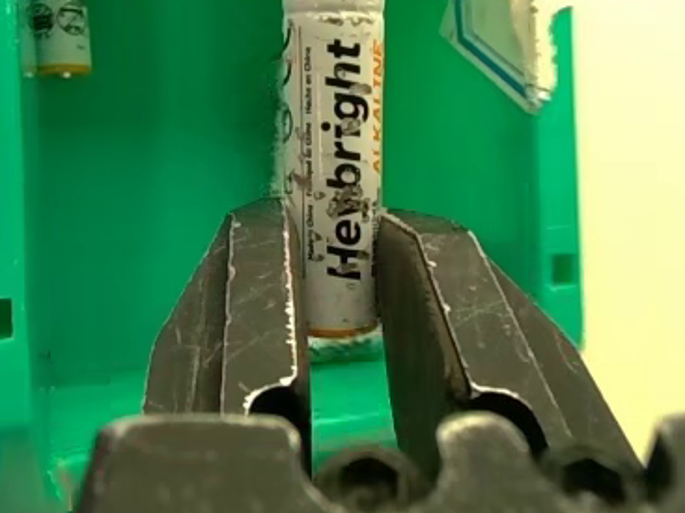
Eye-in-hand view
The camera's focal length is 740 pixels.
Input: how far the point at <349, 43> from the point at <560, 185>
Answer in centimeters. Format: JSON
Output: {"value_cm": 9.3}
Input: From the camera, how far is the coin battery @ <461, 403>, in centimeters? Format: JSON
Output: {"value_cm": null}
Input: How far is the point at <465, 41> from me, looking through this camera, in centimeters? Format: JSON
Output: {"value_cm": 18.9}
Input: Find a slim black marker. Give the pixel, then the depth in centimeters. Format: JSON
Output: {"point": null, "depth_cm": null}
